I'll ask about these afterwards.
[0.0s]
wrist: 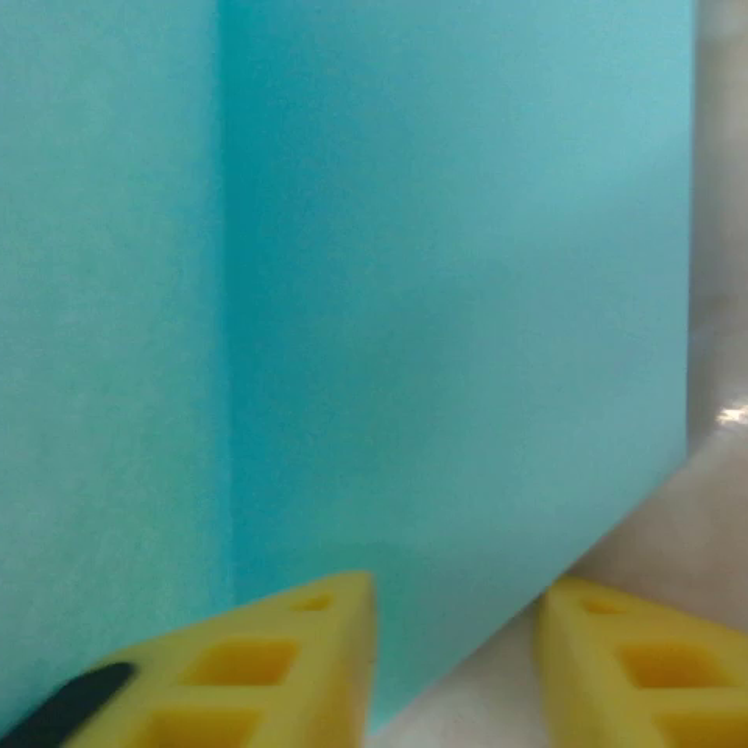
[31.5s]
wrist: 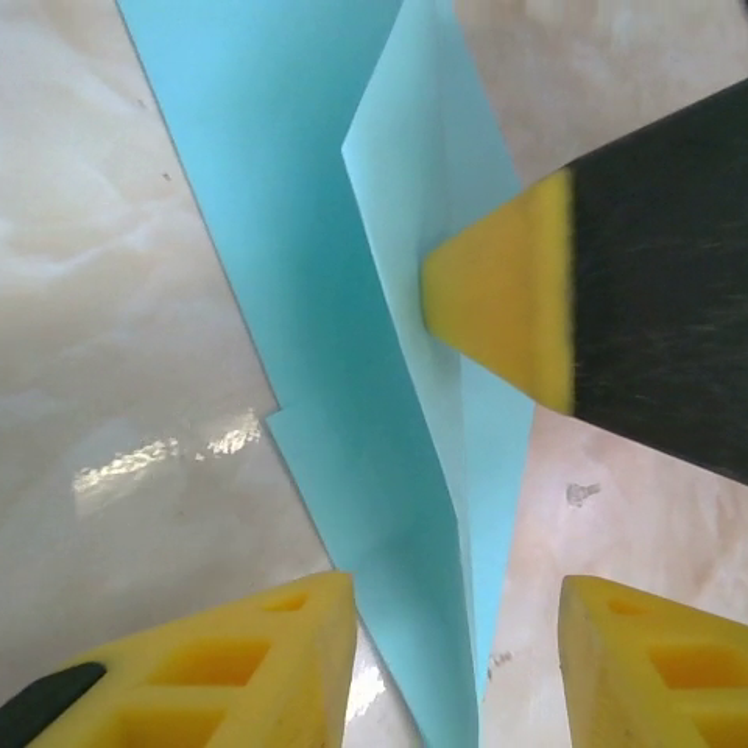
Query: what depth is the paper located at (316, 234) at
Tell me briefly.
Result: 13.7 cm, roughly.
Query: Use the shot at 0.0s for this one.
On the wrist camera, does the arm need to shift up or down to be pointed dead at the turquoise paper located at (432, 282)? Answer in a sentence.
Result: It's up.
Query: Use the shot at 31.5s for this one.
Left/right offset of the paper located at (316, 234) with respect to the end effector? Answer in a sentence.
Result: That's 3.2 cm to the left.
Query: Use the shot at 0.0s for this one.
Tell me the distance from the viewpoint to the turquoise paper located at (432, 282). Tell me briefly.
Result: Close to 9.5 cm.
